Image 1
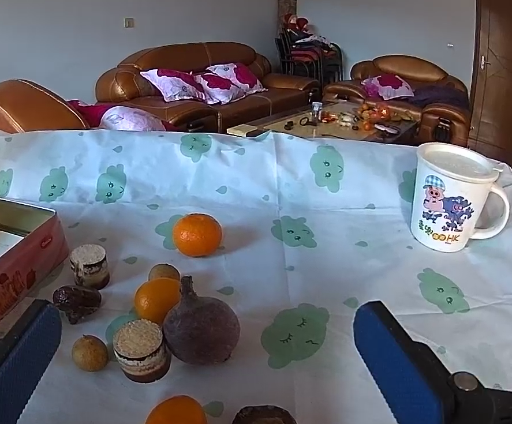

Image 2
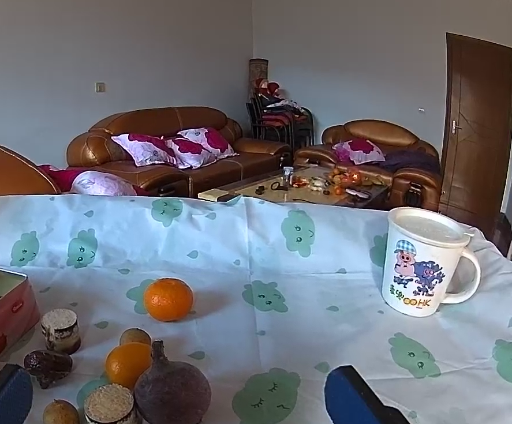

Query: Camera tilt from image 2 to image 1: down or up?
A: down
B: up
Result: A
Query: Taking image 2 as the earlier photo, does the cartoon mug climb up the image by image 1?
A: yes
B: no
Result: A
